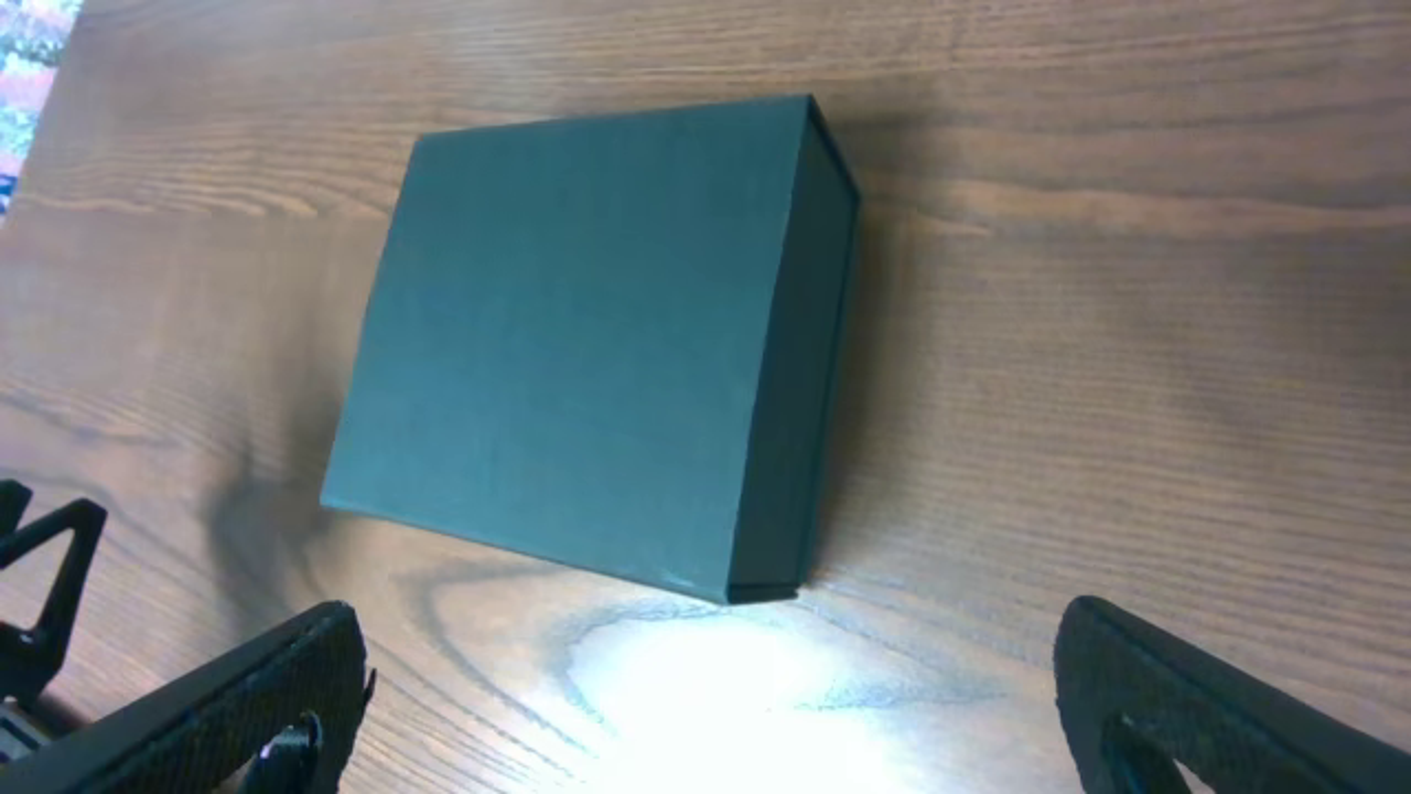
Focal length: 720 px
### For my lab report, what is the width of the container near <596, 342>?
~0.213 meters

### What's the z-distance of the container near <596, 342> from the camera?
~0.268 meters

